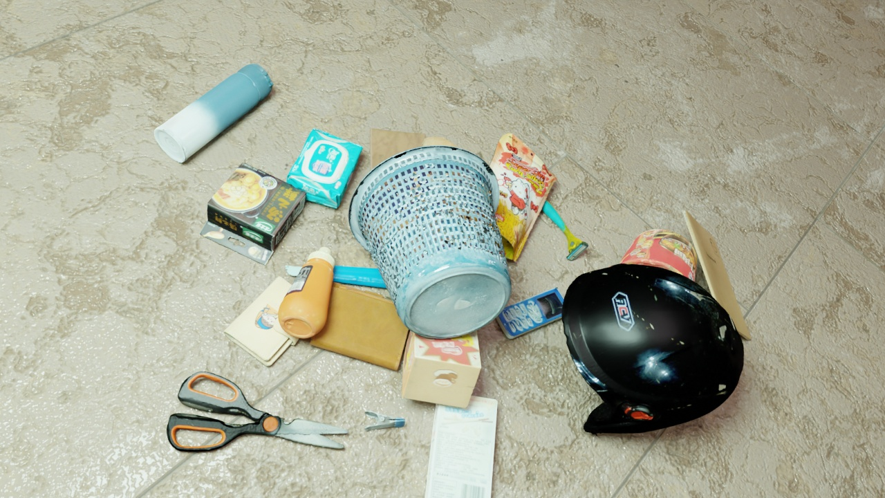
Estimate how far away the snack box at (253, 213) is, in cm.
97.3
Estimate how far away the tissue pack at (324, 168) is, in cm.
104.2
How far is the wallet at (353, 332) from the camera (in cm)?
92.7
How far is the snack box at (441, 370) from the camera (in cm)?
88.3
